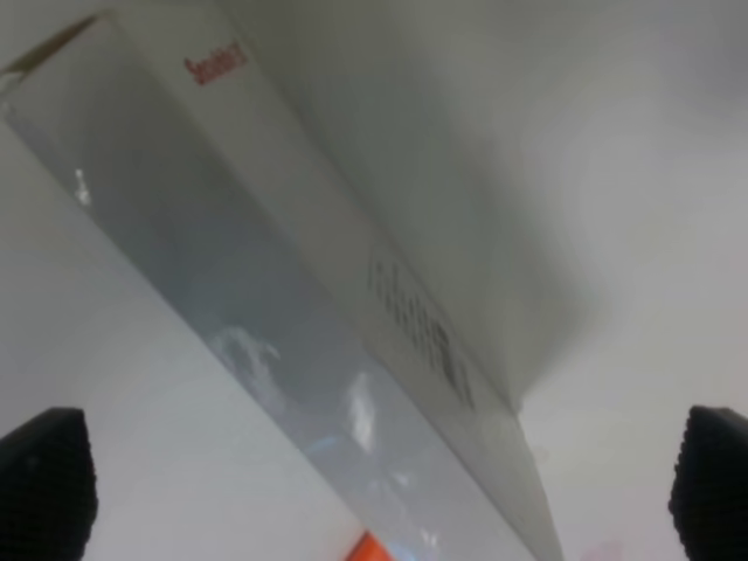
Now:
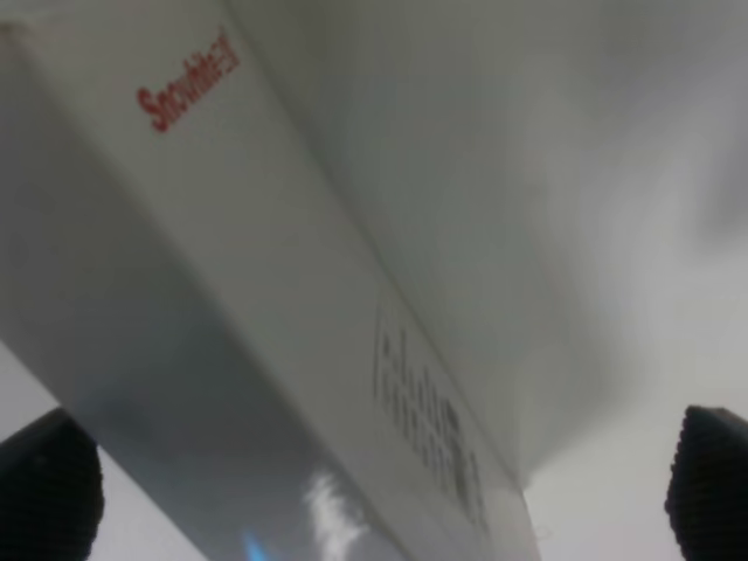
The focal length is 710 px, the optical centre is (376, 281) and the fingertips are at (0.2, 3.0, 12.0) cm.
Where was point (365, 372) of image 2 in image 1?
[361, 277]
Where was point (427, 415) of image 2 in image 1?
[417, 321]
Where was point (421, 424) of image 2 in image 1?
[411, 323]
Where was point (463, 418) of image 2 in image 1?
[452, 339]
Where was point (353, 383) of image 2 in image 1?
[352, 278]
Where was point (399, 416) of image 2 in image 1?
[391, 312]
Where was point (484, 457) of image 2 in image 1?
[475, 377]
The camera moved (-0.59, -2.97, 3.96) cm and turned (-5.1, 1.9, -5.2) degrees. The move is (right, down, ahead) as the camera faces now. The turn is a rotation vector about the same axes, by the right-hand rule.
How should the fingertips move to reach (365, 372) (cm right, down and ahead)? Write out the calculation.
In image 1: (361, 277)
Lens distortion: small
Corrected for the turn = (361, 277) rotated by (5.1, -1.9, 5.2) degrees = (341, 211)
Disparity in y = 211 - 372 = -161 px
Pixels from centre = 211 - 281 = -70 px
Depth = (focal length × move down - pixels from centre × move ahead) / disparity = (710 × (-2.97) - (-70) × 3.96) / (-161) = (-2108.7 - (-277.2)) / (-161) = -1831.5 / (-161) = 11.4 cm
Right of the camera = (x - centre x) × depth / focal length = (365 - 376) × 11.4 / 710 = -0.2 cm
Down from the camera = (y - centre y) × depth / focal length = (372 - 281) × 11.4 / 710 = 1.5 cm
Offset = (right, down, depth) - fingertips = (-0.2, 1.5, 11.4) - (0.2, 3.0, 12.0) = (-0.4, -1.5, -0.6) cm
Between the fingers? maybe
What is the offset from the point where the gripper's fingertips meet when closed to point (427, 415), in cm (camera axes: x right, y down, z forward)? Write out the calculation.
In image 1: (417, 321)
Lens distortion: small
Corrected for the turn = (417, 321) rotated by (5.1, -1.9, 5.2) degrees = (392, 260)
Disparity in y = 260 - 415 = -155 px
Pixels from centre = 260 - 281 = -21 px
Depth = (focal length × move down - pixels from centre × move ahead) / disparity = (710 × (-2.97) - (-21) × 3.96) / (-155) = (-2108.7 - (-83.16)) / (-155) = -2025.54 / (-155) = 13.1 cm
Right of the camera = (x - centre x) × depth / focal length = (427 - 376) × 13.1 / 710 = 0.9 cm
Down from the camera = (y - centre y) × depth / focal length = (415 - 281) × 13.1 / 710 = 2.5 cm
Offset = (right, down, depth) - fingertips = (0.9, 2.5, 13.1) - (0.2, 3.0, 12.0) = (0.7, -0.5, 1.1) cm
Between the fingers? maybe
